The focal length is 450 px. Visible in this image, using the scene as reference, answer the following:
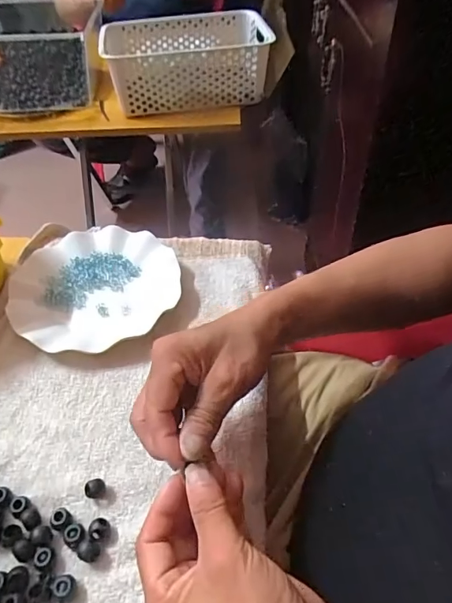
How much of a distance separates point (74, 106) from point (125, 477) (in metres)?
0.73

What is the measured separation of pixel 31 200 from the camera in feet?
5.20

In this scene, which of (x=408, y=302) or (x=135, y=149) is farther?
(x=135, y=149)

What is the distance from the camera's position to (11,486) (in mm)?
361

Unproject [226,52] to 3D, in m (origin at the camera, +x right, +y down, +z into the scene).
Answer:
(0.001, -0.435, 0.769)

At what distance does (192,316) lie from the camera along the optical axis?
464 millimetres

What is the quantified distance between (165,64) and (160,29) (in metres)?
0.20

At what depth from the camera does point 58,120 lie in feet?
2.70

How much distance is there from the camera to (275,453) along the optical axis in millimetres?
444

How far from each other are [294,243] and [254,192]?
26.0 cm

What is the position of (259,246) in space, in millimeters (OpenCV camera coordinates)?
(42, -68, 557)

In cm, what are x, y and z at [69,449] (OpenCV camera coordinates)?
(-13.3, 12.5, 38.4)

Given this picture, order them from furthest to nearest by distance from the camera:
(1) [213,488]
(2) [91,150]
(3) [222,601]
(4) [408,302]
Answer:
(2) [91,150] → (4) [408,302] → (1) [213,488] → (3) [222,601]

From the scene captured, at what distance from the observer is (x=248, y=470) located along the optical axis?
1.196ft

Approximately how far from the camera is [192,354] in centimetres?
31.0

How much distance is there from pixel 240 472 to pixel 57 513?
0.14m

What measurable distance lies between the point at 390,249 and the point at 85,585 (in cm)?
36.7

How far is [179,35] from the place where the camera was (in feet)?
3.02

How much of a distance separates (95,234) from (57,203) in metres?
1.01

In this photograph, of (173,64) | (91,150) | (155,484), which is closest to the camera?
(155,484)

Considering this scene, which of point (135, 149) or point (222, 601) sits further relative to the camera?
point (135, 149)

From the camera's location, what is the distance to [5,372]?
437 millimetres

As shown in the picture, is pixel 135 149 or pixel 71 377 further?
pixel 135 149
